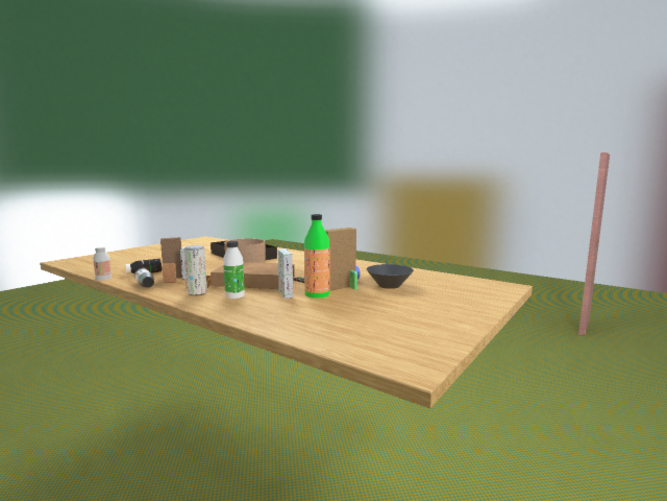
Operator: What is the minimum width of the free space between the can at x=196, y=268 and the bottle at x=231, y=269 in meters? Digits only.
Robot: 0.058
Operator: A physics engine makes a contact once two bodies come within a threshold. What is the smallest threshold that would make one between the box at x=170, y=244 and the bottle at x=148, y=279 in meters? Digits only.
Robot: 0.038
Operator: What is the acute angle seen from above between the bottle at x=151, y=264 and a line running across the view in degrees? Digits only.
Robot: 32
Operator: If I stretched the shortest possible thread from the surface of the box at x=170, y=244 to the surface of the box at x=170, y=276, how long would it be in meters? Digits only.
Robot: 0.030
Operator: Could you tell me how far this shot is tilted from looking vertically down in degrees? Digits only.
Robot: 79
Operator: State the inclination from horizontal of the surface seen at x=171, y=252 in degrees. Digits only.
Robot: 90
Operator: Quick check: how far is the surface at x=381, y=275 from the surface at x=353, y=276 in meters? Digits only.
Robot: 0.083
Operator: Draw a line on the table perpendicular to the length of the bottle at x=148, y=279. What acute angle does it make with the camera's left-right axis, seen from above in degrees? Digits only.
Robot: 34
